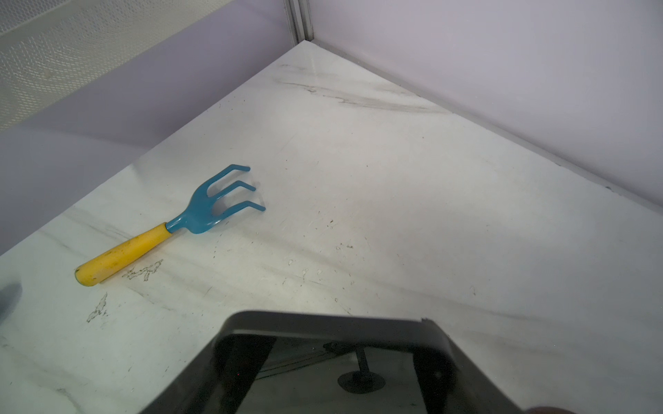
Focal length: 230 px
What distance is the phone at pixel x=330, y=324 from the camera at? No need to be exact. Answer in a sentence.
The camera's distance to the phone at pixel x=330, y=324 comes out to 0.06 meters.

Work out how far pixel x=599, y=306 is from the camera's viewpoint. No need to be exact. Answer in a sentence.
The z-distance from the camera to pixel x=599, y=306 is 0.20 meters.

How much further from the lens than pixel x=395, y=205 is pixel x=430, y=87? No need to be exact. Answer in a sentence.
Taking pixel x=395, y=205 as the reference, pixel x=430, y=87 is farther away by 0.09 meters.

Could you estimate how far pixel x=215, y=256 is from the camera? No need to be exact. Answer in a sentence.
Pixel x=215, y=256 has a depth from the camera of 0.26 meters.

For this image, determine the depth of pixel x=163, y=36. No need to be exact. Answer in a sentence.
The distance from the camera to pixel x=163, y=36 is 0.24 meters.

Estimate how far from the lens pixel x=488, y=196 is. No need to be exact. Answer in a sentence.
Pixel x=488, y=196 sits 0.25 meters from the camera.

